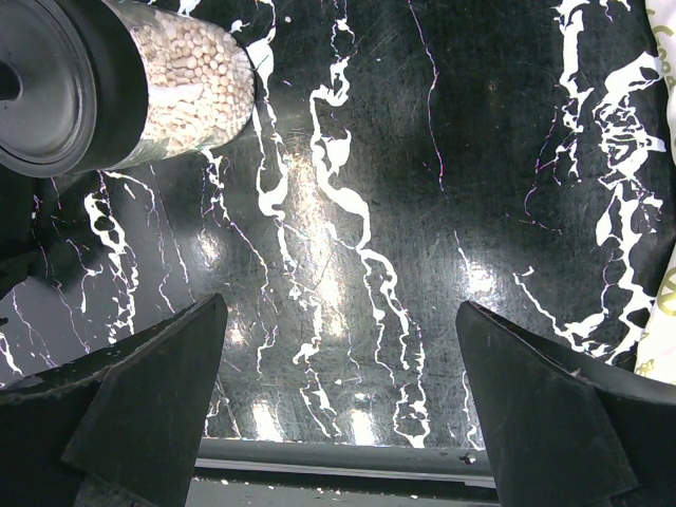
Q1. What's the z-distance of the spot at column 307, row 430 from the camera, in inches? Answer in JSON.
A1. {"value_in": 11.7}

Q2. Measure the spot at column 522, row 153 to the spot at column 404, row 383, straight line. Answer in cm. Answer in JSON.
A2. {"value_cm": 15.2}

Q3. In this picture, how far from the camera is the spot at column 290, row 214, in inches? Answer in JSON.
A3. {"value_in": 9.5}

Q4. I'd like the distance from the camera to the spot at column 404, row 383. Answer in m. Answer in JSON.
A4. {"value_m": 0.262}

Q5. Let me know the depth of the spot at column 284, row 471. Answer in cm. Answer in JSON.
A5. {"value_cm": 32.8}

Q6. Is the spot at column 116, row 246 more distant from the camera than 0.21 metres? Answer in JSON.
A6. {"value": true}

